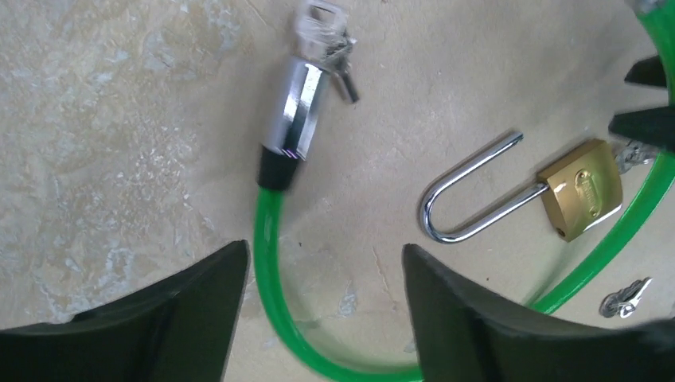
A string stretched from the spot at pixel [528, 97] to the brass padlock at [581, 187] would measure 69 mm.
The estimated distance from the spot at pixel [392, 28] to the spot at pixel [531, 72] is 89 mm.
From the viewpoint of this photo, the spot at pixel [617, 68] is 208 mm away.
